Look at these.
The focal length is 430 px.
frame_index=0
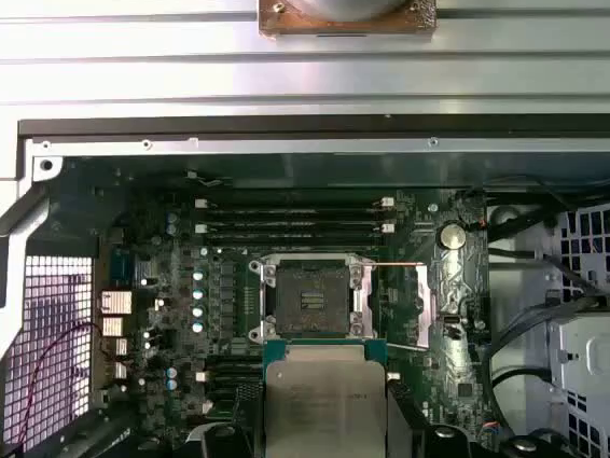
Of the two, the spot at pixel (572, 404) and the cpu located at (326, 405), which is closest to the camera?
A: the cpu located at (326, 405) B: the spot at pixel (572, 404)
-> A
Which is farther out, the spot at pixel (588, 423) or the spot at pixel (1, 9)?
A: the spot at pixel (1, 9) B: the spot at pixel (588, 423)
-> A
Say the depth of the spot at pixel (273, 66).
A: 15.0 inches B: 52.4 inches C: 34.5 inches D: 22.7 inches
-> A
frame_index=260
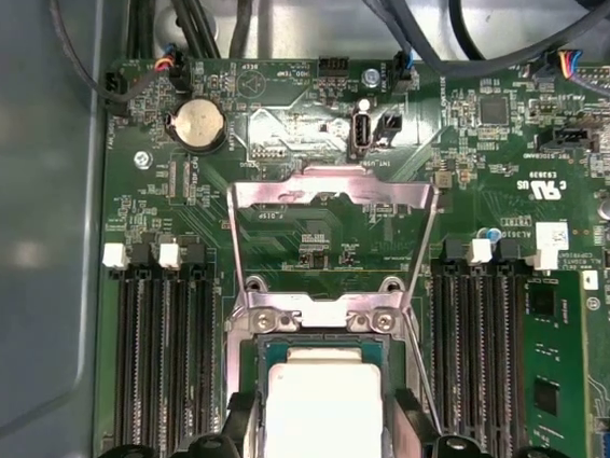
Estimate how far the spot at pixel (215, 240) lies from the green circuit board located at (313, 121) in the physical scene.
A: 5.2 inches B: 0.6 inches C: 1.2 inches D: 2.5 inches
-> D
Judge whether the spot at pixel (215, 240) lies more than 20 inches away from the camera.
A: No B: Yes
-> A
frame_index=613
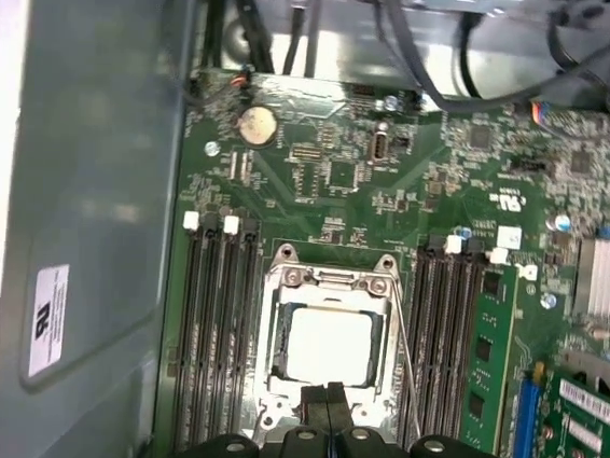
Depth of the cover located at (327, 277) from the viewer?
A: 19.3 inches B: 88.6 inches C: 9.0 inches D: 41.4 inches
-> C
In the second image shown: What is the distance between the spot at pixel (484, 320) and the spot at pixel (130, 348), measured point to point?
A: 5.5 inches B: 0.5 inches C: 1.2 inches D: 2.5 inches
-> A
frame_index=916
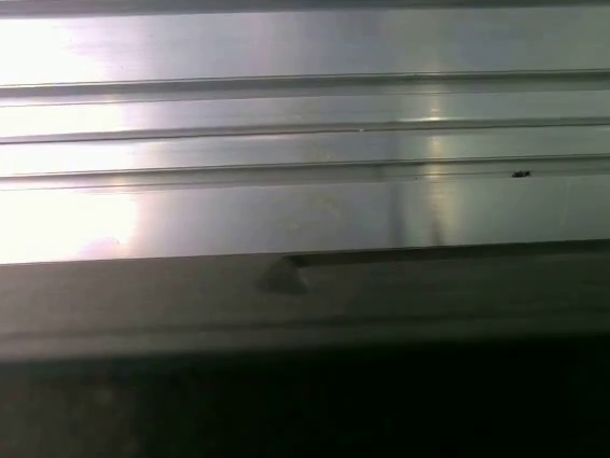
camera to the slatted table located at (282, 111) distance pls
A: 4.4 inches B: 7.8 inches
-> B
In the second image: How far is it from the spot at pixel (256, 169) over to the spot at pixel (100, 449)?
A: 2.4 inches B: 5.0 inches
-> B
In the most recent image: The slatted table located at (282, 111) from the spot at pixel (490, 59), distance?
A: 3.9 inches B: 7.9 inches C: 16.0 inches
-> A
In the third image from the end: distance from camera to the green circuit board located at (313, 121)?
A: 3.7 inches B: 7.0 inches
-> B
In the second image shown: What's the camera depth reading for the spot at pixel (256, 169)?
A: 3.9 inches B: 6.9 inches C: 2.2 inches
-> B
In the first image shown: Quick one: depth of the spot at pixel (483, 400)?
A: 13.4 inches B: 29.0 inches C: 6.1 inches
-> A
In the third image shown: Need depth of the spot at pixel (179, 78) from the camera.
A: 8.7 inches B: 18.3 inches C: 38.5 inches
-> A
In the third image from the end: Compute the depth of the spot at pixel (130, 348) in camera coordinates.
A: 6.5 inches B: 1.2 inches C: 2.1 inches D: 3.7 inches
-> A
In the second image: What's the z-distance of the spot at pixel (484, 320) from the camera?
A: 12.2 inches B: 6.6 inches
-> B
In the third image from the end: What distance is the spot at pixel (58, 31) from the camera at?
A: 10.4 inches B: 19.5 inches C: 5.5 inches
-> C
